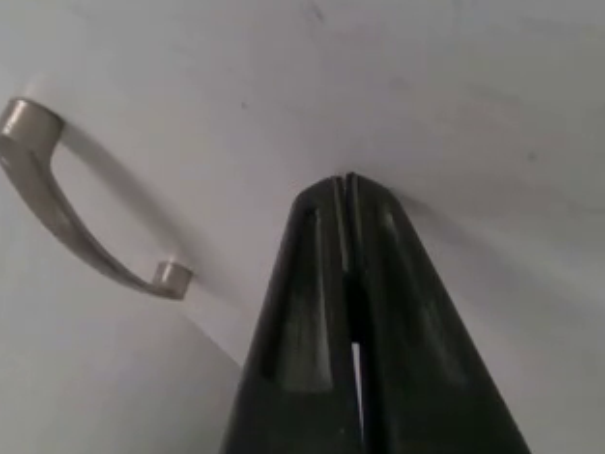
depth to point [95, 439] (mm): 853
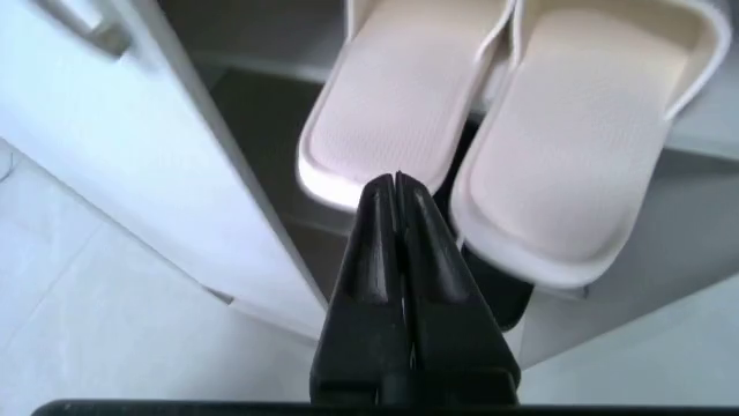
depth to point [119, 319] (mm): 789
